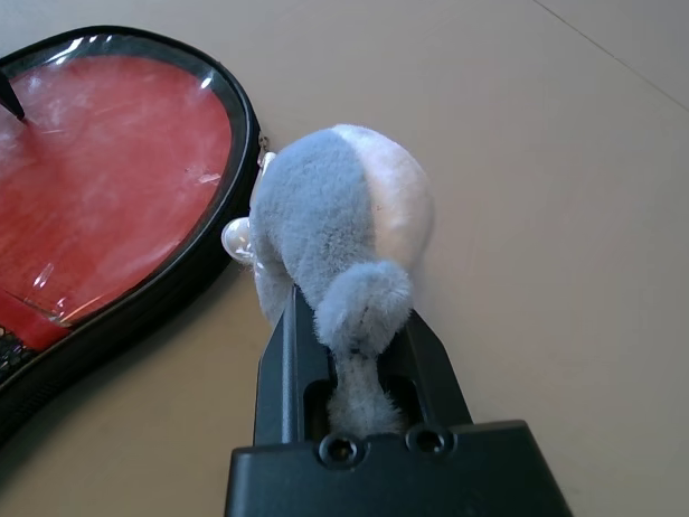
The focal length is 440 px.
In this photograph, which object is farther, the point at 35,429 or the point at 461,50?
the point at 461,50

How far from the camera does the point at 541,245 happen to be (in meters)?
0.238

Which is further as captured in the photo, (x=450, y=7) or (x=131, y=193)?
(x=450, y=7)

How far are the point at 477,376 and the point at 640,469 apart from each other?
0.263 feet

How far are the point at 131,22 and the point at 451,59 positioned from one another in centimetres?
21.4

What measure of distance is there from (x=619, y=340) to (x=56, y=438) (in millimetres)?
260

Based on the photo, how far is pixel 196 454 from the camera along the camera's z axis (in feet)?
0.591

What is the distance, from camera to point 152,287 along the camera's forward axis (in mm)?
195

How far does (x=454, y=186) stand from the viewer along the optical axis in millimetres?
247

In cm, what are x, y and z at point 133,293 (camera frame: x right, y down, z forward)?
(-9.3, 1.6, 19.3)

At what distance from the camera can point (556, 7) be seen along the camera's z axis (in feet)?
1.029

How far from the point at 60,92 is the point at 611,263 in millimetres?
322

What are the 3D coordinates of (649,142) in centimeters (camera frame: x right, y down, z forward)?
(19.0, -7.2, 27.4)

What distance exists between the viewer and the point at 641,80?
0.295 m

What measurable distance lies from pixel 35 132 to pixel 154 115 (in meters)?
0.064

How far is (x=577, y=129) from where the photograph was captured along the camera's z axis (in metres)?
0.274

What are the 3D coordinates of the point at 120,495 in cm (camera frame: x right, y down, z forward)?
(-8.8, 9.3, 17.2)

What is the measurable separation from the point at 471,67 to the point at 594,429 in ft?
0.726

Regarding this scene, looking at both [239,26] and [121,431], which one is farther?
[239,26]

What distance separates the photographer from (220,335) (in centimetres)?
20.1

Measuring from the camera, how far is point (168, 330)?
0.200m
